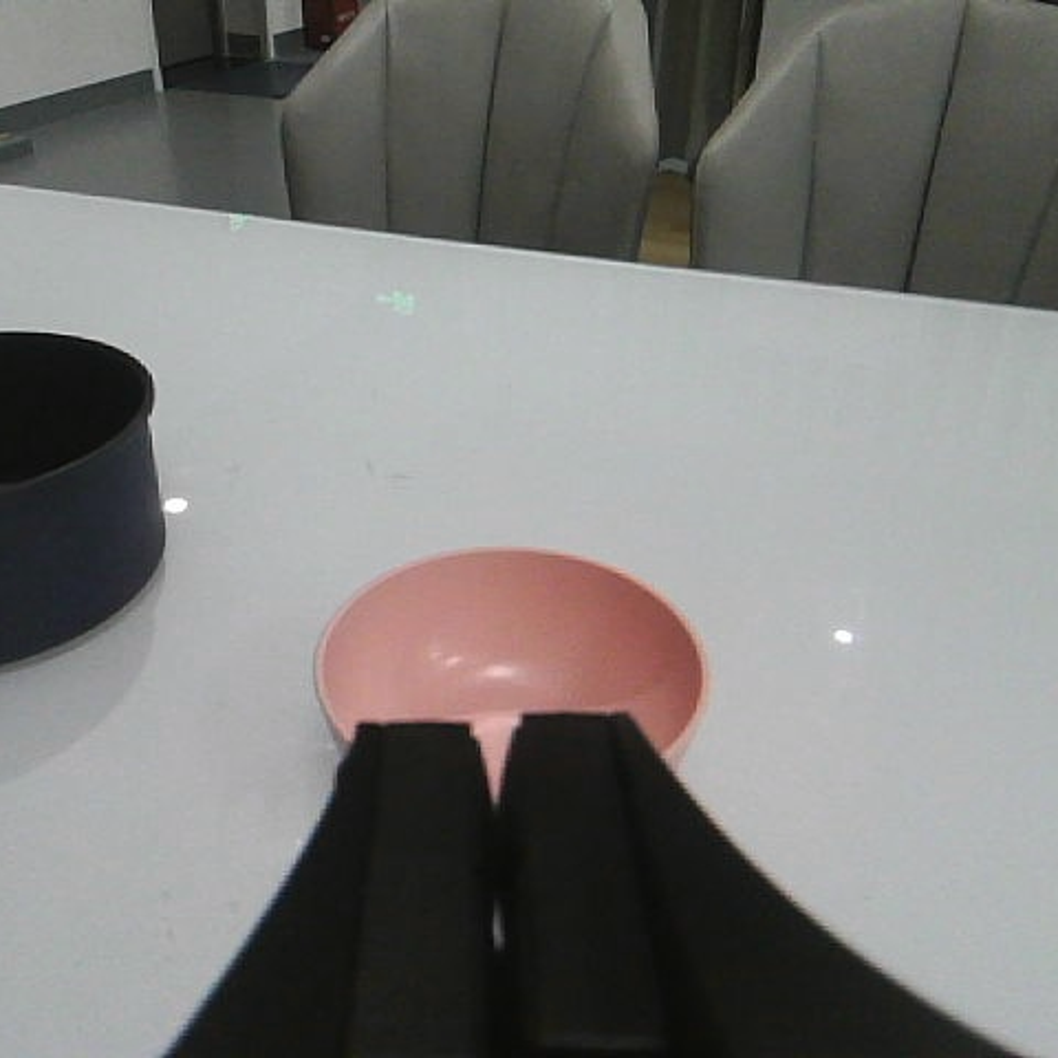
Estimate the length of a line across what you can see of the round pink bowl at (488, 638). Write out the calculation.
Physical size: about 13.4 cm
Edges: (320, 693), (695, 637)
Apparent size = sqrt((695 - 320)^2 + (693 - 637)^2) = 379 px
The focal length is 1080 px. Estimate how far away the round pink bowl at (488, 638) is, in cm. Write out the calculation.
Distance = focal length * physical size / apparent size = 1080 * 13.4 / 379 = 38.2 cm
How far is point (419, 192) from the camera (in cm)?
141.1
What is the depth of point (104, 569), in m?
0.462
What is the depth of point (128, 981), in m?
0.329
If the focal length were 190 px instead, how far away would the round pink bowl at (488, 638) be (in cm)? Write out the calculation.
Distance = focal length * physical size / apparent size = 190 * 13.4 / 379 = 6.7 cm
